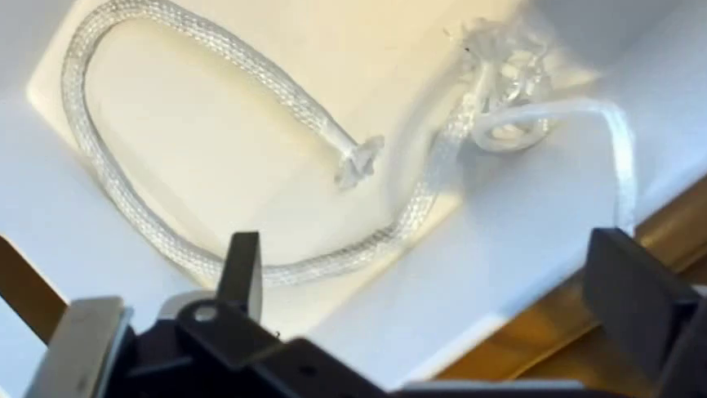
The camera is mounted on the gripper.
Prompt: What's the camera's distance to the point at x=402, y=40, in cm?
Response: The point at x=402, y=40 sits about 33.8 centimetres away.

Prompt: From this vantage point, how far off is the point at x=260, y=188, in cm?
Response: That's 38.4 centimetres.

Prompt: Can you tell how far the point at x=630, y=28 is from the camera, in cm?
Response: Looks like 30.8 centimetres.

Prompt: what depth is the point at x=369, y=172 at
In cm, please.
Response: Roughly 36.1 centimetres.

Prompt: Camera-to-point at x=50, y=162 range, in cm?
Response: The point at x=50, y=162 sits about 39.0 centimetres away.

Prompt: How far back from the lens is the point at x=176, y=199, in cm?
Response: About 40.4 centimetres from the camera.

